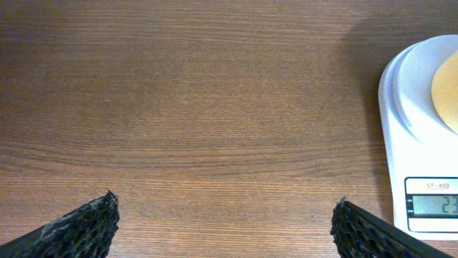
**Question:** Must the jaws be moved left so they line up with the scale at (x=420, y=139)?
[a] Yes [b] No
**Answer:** [b] No

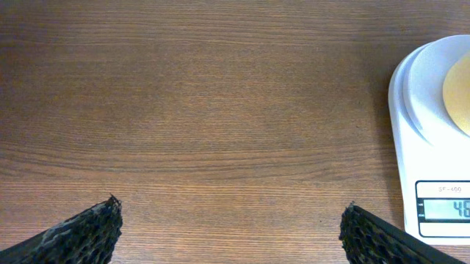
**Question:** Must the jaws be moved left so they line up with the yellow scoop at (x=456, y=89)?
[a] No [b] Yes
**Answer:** [a] No

